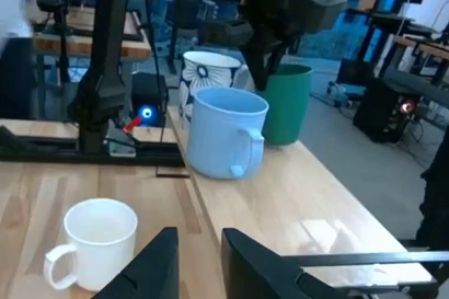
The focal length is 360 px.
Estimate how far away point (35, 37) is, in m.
1.505
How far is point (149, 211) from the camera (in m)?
0.597
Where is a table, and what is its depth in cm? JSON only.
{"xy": [12, 210], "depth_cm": 55.4}
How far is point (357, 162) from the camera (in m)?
2.869
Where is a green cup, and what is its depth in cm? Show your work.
Position in the image: (291, 100)
Edge pixels: (278, 145), (289, 64)
Apparent size = sqrt((289 - 278)^2 + (145 - 64)^2) = 82 px
True size: about 11.3 cm
Depth = focal length * true size / apparent size = 360 * 11.3 / 82 = 49.6 cm
